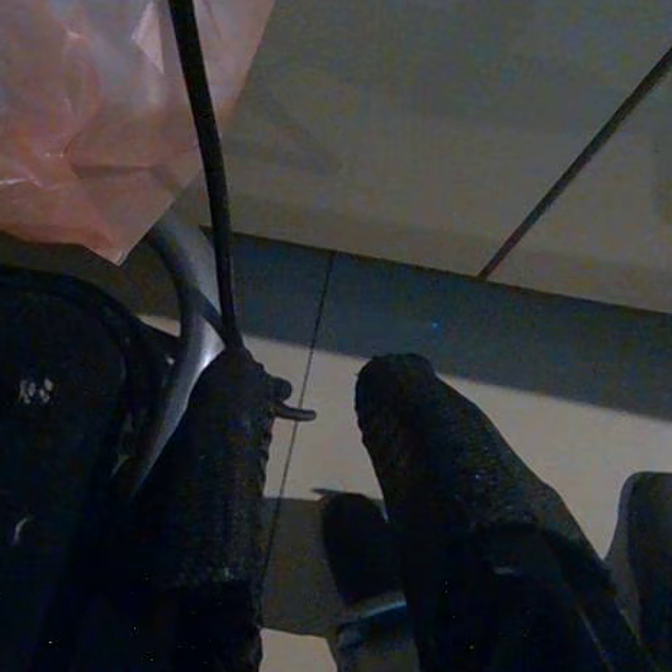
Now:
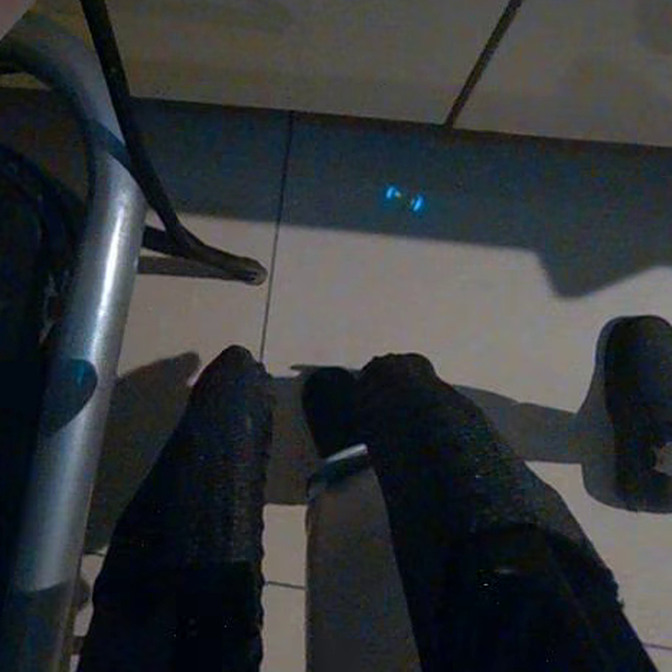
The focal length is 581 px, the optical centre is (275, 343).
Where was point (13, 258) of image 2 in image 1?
[97, 393]
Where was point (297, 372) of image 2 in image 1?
[319, 496]
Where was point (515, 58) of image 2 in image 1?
[549, 230]
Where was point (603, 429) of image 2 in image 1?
[627, 586]
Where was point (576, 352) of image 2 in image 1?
[598, 503]
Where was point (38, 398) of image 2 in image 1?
[103, 530]
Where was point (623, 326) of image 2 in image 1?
[647, 481]
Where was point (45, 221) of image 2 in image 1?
[129, 361]
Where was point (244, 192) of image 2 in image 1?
[282, 316]
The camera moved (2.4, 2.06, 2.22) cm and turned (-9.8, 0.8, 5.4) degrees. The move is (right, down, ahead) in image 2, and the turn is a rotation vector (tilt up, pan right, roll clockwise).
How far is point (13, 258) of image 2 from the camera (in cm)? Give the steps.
Same point in image 1: (97, 393)
Lens distortion: small
Corrected for the turn = (97, 393) rotated by (9.8, -0.8, -5.4) degrees = (89, 311)
Parallax in x = 89 − 13 = 76 px
Pixels from centre = 89 − 275 = -186 px
Depth = (focal length × move right − pixels from centre × move ahead) / parallax = (581 × 2.4 − (-186) × 2.22) / 76 = (1394.4 − (-412.92)) / 76 = 1807.32 / 76 = 23.8 cm
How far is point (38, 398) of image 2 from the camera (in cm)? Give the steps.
Same point in image 1: (103, 530)
Lens distortion: small
Corrected for the turn = (103, 530) rotated by (9.8, -0.8, -5.4) degrees = (115, 441)
Parallax in x = 115 − 38 = 77 px
Pixels from centre = 115 − 275 = -160 px
Depth = (focal length × move right − pixels from centre × move ahead) / parallax = (581 × 2.4 − (-160) × 2.22) / 77 = (1394.4 − (-355.2)) / 77 = 1749.6 / 77 = 22.7 cm
